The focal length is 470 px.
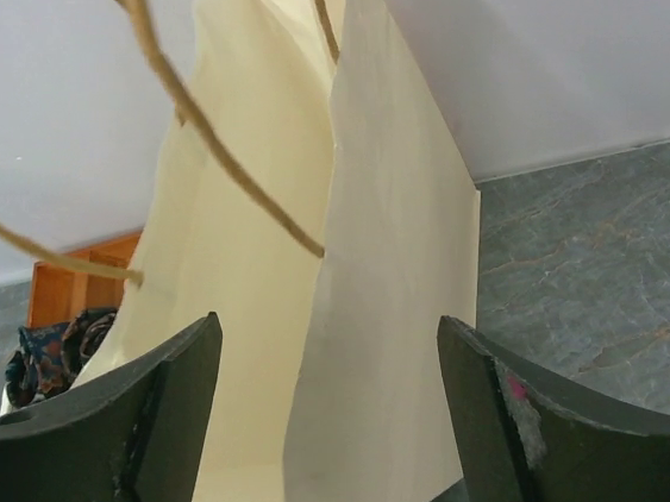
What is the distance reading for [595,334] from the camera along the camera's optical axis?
387mm

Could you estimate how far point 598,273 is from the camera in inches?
15.84

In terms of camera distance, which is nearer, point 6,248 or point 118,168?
point 118,168

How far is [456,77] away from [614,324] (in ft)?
0.791

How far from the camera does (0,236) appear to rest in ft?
1.746

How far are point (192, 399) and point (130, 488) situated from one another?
0.119 feet

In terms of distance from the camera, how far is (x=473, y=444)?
0.113 m

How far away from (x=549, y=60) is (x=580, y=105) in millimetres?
69

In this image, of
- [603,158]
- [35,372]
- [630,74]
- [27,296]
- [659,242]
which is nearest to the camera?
[630,74]

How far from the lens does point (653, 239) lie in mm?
396

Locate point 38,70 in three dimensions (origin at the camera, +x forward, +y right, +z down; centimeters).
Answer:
(32.0, -20.4, -12.4)

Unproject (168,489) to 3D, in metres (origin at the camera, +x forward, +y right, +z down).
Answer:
(0.101, -0.037, 0.053)

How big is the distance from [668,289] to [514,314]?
122 millimetres

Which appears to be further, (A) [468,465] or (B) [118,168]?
(B) [118,168]

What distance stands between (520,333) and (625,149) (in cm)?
20.7

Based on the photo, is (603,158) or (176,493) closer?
(176,493)

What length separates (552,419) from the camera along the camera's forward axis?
7.3 centimetres

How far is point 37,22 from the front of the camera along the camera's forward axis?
0.284m

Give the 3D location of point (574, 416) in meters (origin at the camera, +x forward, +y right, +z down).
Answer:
(0.071, 0.037, 0.026)

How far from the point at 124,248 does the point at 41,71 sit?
0.272 metres

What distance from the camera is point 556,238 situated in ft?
1.392

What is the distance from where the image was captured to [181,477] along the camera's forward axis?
0.362ft

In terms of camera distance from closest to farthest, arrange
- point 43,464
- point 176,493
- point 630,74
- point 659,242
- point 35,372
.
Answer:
1. point 43,464
2. point 176,493
3. point 630,74
4. point 659,242
5. point 35,372
